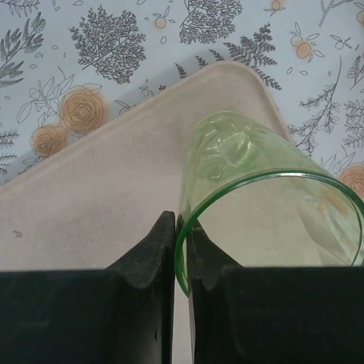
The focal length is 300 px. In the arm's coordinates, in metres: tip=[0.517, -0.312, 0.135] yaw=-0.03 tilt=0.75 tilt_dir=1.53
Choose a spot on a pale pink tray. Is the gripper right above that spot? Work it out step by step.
Pale pink tray: pixel (75, 197)
Spot straight below the gripper: (179, 188)
Error right in the image ~ -0.093 m
Error up in the image ~ -0.009 m
Image right, in the arm's axes = (cos(yaw), sin(yaw)) = (cos(-0.03), sin(-0.03)) = (1.000, -0.030)
Image up, in the arm's axes = (-sin(yaw), cos(yaw)) = (0.030, 1.000)
Move = error right * image right + error up * image up = -0.093 * (1.000, -0.030) + (-0.009) * (0.030, 1.000) = (-0.093, -0.006) m
Target = tip + move = (0.517, -0.312) + (-0.093, -0.006) = (0.424, -0.318) m
Length of the move = sqrt((-0.093)**2 + (-0.006)**2) = 0.093 m
Lined up (within 0.02 m)? 0.093 >= 0.02, so no
